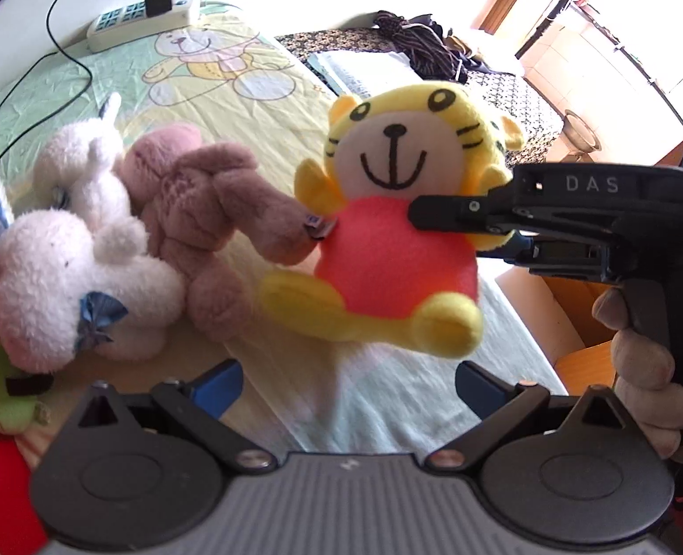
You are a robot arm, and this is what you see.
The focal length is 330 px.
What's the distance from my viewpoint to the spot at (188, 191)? 0.155 m
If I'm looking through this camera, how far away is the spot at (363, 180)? 0.149 m
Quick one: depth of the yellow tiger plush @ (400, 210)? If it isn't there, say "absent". 0.142 m
